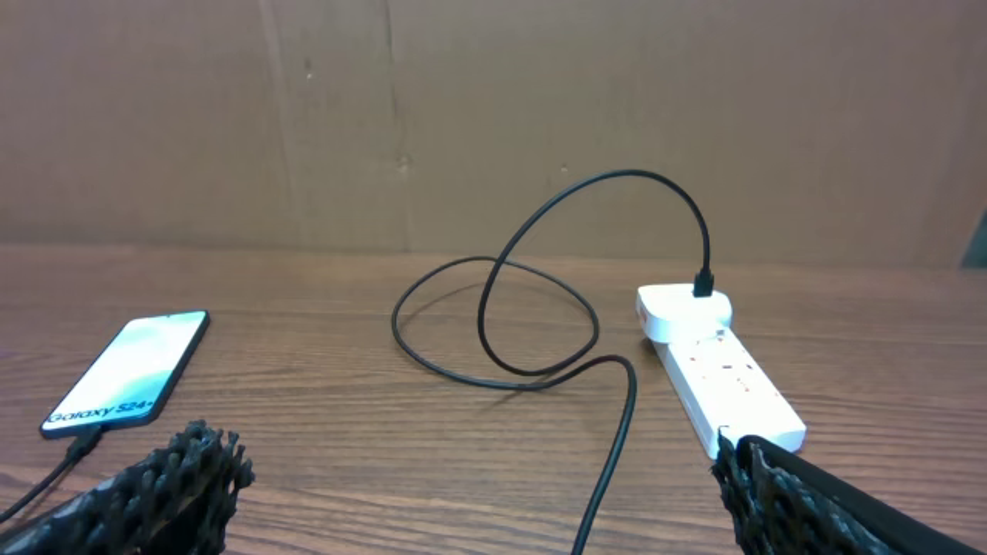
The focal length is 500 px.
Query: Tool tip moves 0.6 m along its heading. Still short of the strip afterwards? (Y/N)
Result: N
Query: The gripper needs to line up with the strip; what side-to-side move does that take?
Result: Right by 0.169 m
